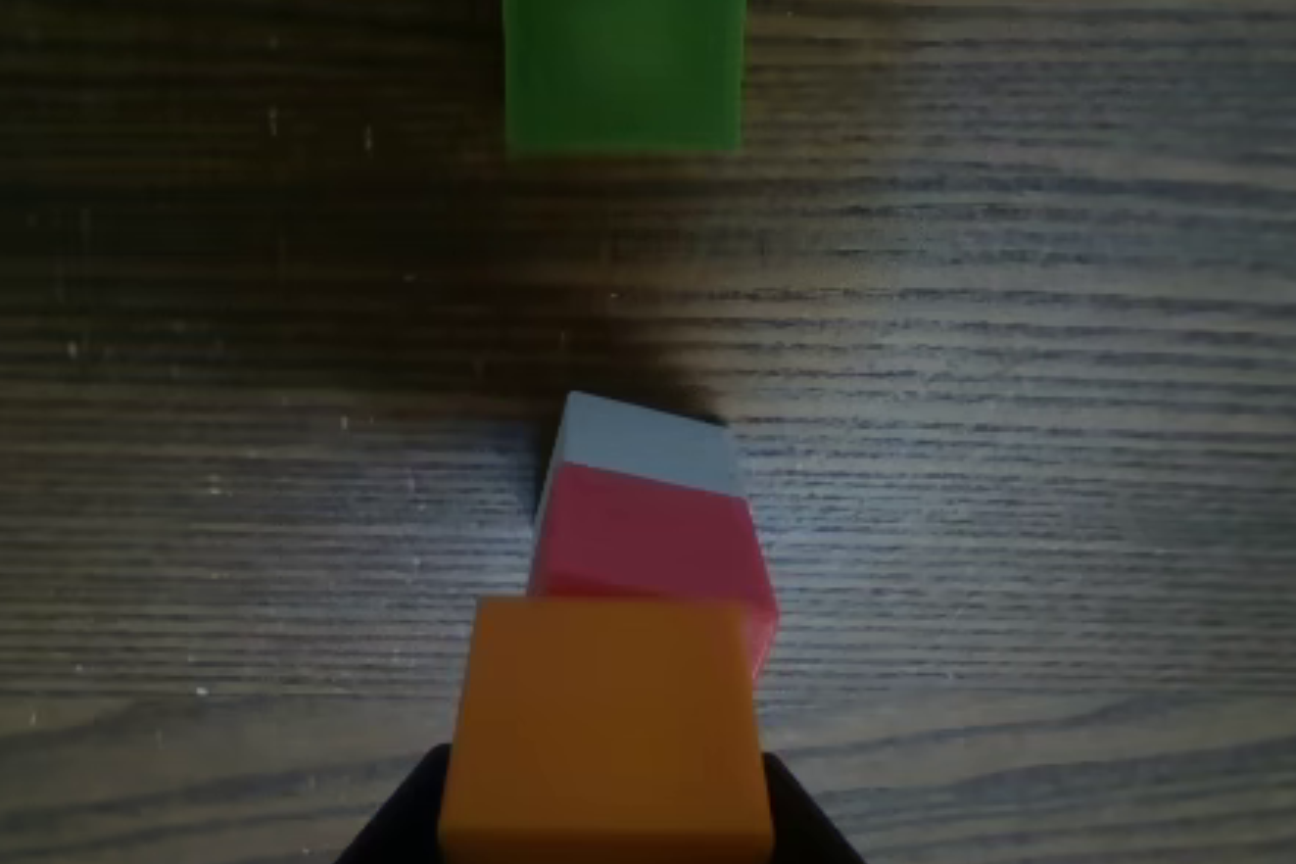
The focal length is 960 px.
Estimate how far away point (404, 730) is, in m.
0.17
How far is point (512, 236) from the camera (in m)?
0.14
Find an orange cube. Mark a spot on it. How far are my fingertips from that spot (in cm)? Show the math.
Where the fingertips would meet: pixel (592, 810), depth ≈ 9.6 cm
Orange cube: pixel (606, 827), depth ≈ 7.6 cm
Ahead = object depth - fingertip depth = 7.6 - 9.6 = -2.0 cm
Right of the fingertips ≈ 0.1 cm
Down from the fingertips ≈ -0.6 cm
Straight-line distance = sqrt(ahead^2 + right^2 + down^2) = sqrt((-2.0)^2 + 0.1^2 + (-0.6)^2) = 2.1 cm
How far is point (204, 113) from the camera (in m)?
0.13
